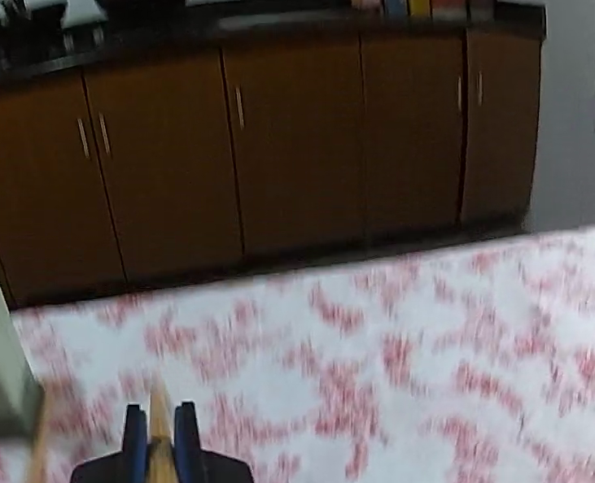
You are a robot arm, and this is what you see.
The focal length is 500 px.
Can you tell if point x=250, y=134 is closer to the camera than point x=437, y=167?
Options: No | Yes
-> Yes
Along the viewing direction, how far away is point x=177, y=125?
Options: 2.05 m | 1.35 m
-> 1.35 m
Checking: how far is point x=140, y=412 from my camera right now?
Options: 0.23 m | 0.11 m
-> 0.11 m
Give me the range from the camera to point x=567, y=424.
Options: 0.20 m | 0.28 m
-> 0.28 m
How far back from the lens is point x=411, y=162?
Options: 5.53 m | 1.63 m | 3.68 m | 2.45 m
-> 1.63 m
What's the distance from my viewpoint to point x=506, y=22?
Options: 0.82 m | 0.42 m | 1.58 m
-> 1.58 m
